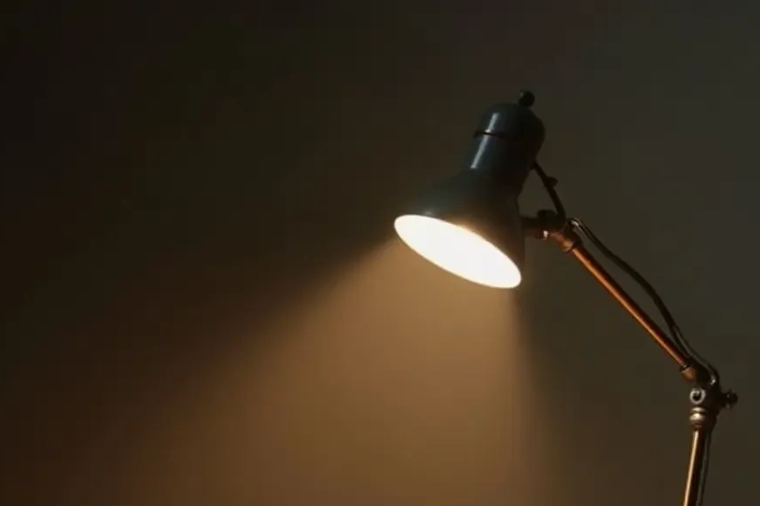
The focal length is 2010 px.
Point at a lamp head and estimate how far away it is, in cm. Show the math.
Position in the image: (480, 200)
Endpoints: (451, 272), (528, 93)
Apparent span = √((528 − 451)² + (272 − 93)²) = 195 px
Physical span ≈ 15.4 cm
Distance from the camera = focal length × physical span / apparent span = 2010 × 15.4 / 195 = 158.7 cm
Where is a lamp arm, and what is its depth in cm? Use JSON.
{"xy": [697, 421], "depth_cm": 166.1}
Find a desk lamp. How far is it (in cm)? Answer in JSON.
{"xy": [496, 258], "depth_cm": 168.1}
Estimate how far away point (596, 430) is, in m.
1.925
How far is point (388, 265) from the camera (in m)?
1.940
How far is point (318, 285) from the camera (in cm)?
193.3
